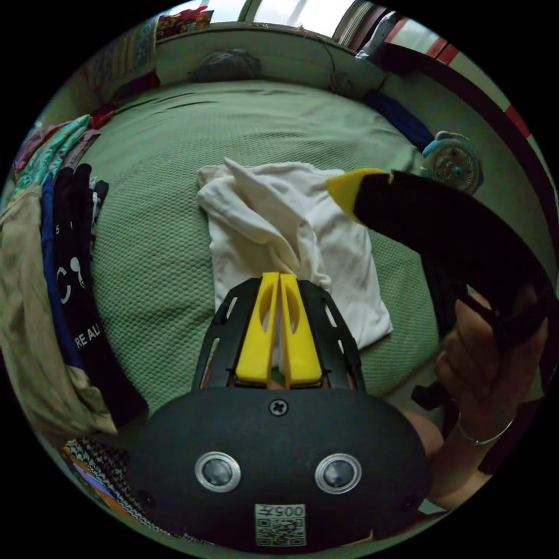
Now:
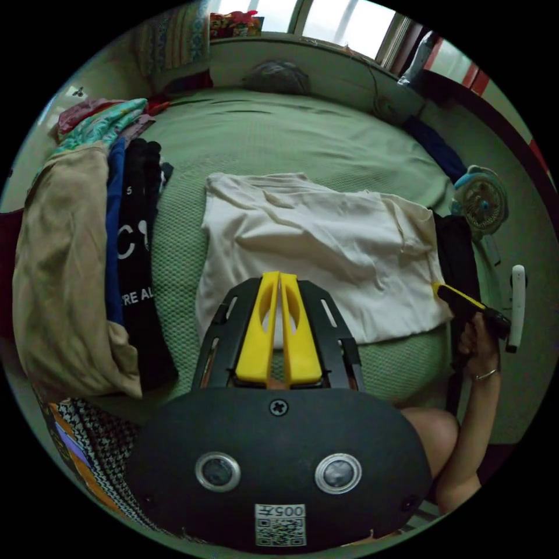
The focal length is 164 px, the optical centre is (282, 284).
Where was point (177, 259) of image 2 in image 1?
[117, 287]
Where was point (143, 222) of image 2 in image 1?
[74, 259]
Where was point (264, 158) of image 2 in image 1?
[199, 151]
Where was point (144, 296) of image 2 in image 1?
[91, 336]
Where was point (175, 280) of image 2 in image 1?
[119, 310]
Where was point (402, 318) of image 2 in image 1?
[376, 308]
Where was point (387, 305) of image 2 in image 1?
[356, 297]
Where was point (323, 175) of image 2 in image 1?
[268, 157]
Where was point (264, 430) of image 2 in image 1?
on the gripper
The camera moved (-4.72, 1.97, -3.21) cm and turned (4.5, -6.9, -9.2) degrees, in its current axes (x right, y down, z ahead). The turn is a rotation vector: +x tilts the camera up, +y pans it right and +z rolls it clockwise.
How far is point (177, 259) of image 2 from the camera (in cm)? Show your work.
Same point in image 1: (117, 287)
Lens distortion: too large to triangulate
Depth ≈ 20.8 cm
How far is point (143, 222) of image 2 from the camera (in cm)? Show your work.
Same point in image 1: (74, 259)
Lens distortion: too large to triangulate
Depth ≈ 15.1 cm
